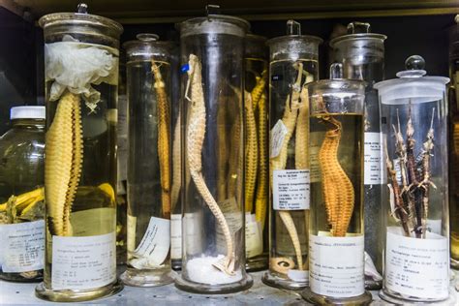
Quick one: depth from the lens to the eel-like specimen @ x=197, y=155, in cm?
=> 109 centimetres
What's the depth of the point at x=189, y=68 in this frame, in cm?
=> 110 centimetres
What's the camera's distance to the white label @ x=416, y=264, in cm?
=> 102 centimetres
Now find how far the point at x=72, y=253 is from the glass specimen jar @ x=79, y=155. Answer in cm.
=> 13 centimetres
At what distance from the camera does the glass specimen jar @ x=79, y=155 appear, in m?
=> 1.07 metres
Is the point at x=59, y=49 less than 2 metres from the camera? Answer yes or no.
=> Yes
